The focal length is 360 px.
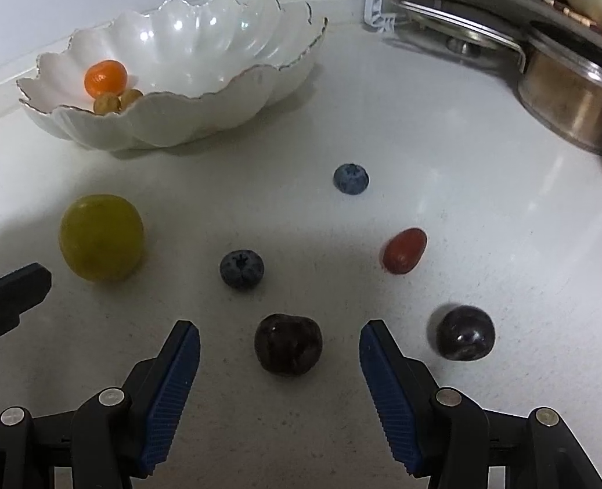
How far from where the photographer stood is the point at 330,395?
15.0 centimetres

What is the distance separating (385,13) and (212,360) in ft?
1.628

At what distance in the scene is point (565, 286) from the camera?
0.186 m

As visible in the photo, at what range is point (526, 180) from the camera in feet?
0.818

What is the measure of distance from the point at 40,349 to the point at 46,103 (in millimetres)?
220

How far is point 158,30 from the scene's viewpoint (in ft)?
1.137

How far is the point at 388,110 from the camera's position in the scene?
0.991 ft

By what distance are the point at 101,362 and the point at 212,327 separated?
61 millimetres

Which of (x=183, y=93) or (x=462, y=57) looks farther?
(x=462, y=57)

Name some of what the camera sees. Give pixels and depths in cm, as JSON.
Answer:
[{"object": "dark cherry", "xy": [288, 344], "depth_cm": 14.4}, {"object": "red fruit", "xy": [404, 251], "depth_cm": 18.5}]

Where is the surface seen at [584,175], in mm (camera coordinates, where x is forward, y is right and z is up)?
(262, 278, 63)

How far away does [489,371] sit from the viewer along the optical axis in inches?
6.10

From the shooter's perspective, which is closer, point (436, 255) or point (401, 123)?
point (436, 255)

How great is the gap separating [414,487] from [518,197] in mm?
213

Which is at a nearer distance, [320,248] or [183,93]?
[320,248]

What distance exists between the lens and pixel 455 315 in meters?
0.155

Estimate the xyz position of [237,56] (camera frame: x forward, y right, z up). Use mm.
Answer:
(345, -67, 204)

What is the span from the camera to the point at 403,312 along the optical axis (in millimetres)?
177
